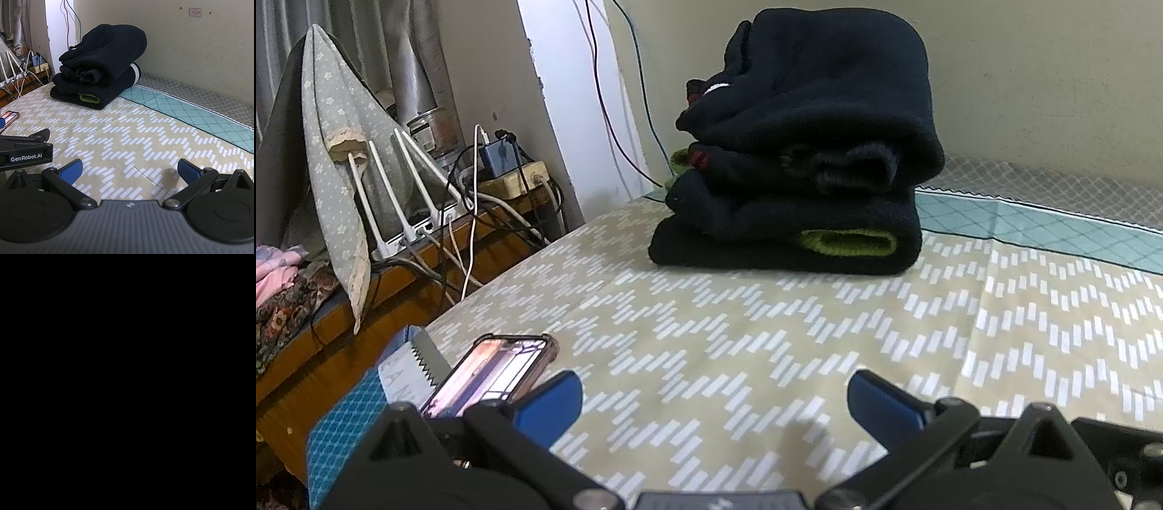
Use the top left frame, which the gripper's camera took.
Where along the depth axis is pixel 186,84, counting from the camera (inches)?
Pixel 186,84 sits about 13.5 in away.
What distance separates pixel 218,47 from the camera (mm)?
Its depth is about 235 mm.
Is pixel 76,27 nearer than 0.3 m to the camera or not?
No.
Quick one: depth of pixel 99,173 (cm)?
I'd estimate 16.1 cm.
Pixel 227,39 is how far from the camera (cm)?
It's roughly 20.8 cm from the lens.
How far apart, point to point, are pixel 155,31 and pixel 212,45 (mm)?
Straight line: 162 mm.
